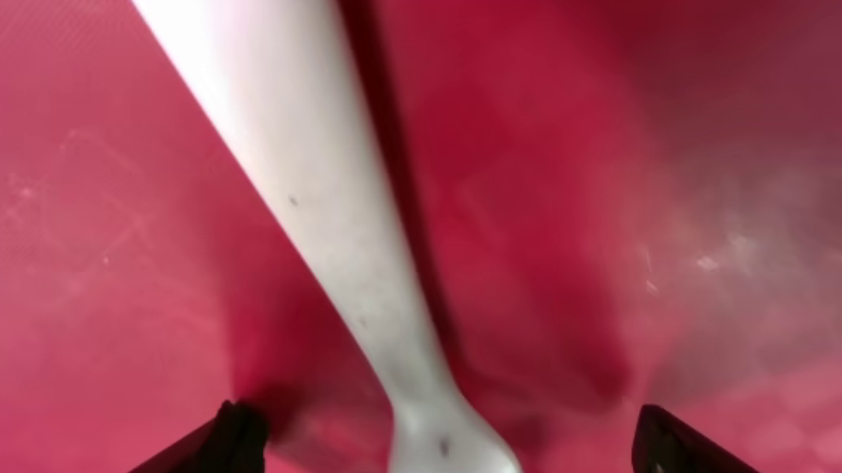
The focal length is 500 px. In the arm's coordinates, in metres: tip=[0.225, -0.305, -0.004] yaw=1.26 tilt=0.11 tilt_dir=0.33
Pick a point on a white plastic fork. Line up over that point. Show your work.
White plastic fork: pixel (248, 28)
Going straight down, the gripper lands at: (444, 432)
Error right in the picture ≈ -0.023 m
Error up in the picture ≈ 0.071 m
Picture right, in the arm's axes = (cos(yaw), sin(yaw)) = (cos(1.26), sin(1.26)) = (0.306, 0.952)
Picture up, in the arm's axes = (-sin(yaw), cos(yaw)) = (-0.952, 0.306)
Move = error right × picture right + error up × picture up = -0.023 × (0.306, 0.952) + 0.071 × (-0.952, 0.306) = (-0.075, 0.000) m
Goal = tip + move = (0.225, -0.305) + (-0.075, 0.000) = (0.150, -0.305) m
Distance to move = √((-0.075)² + 0.000²) = 0.075 m
Already lined up (within 0.02 m)? 0.075 ≥ 0.02, so no
